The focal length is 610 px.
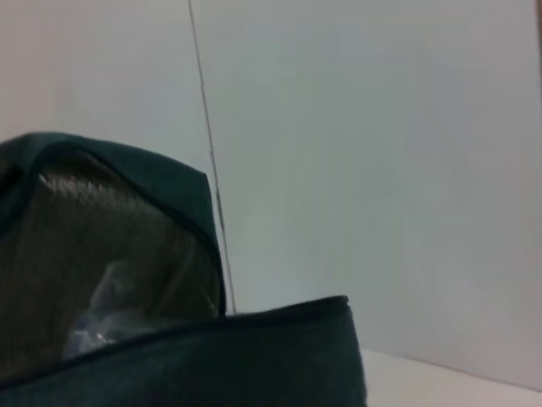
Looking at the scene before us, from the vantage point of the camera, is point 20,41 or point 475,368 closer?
point 475,368

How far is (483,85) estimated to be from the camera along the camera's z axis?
431 mm

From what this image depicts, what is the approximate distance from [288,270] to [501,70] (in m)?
0.285

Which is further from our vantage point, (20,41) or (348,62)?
(20,41)

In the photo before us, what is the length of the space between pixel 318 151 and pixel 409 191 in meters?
0.096

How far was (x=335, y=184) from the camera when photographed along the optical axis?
54.1 centimetres

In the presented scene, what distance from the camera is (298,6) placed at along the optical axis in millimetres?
526

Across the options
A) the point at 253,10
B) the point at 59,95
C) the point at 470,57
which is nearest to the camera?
the point at 470,57

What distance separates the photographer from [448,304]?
493 mm

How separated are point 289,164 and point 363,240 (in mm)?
103

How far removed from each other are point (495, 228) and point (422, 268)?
0.242 feet

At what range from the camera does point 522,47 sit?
407 millimetres

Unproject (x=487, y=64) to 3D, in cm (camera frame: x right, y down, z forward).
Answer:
(15.1, -9.7, 42.6)

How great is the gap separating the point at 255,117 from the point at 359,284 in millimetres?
189

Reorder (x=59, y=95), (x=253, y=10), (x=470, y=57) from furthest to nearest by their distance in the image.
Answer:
(x=59, y=95), (x=253, y=10), (x=470, y=57)

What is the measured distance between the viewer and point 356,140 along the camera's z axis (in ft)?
1.687

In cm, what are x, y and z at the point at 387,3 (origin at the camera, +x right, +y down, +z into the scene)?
(8.9, -15.3, 46.6)

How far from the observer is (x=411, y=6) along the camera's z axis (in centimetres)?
45.3

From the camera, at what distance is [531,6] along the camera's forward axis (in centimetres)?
39.7

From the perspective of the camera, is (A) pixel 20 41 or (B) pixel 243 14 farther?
(A) pixel 20 41

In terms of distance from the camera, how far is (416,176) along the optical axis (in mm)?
483

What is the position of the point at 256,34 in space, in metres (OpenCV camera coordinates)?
(-0.014, -0.158, 0.571)

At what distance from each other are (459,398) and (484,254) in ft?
0.439
